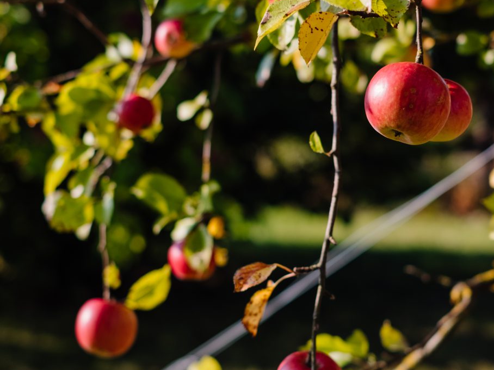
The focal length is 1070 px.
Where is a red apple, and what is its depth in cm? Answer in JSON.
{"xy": [407, 102], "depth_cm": 87.9}
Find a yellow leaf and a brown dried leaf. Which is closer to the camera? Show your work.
Yellow leaf: at (315, 33), depth ≈ 87.1 cm
Brown dried leaf: at (257, 308), depth ≈ 103.5 cm
Compare the depths: 87.1 < 103.5
Closer: yellow leaf
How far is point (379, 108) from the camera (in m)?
0.904
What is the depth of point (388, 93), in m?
0.893
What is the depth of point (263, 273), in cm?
101.9
